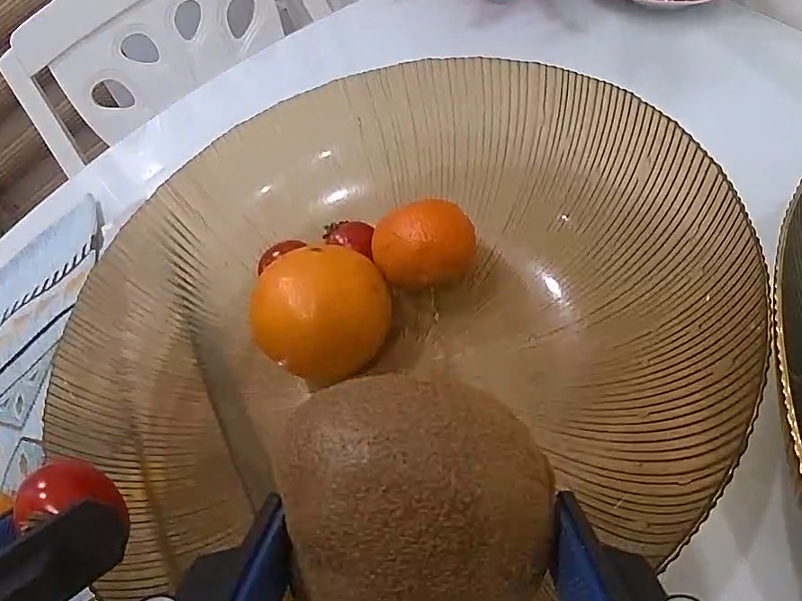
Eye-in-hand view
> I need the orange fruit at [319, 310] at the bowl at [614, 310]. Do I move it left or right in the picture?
right
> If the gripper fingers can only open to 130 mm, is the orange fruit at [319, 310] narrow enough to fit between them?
Yes
